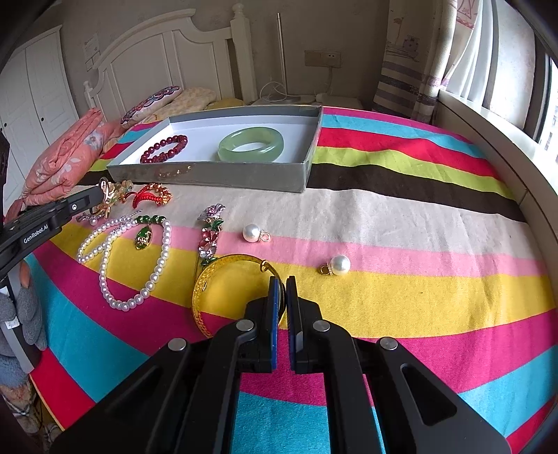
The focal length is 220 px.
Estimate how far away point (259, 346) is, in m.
0.072
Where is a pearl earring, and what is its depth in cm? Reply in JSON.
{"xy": [253, 234], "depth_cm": 15.3}
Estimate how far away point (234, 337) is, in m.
0.071
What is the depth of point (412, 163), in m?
0.218
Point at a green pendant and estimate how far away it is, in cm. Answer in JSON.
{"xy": [142, 240], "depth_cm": 16.3}
